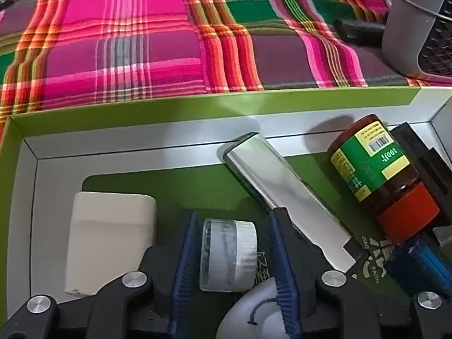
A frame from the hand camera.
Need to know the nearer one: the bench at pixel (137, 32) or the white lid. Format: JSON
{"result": "white lid"}
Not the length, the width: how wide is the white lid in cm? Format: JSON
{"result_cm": 1.9}
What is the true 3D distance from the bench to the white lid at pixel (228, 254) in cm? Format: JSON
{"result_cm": 15.9}
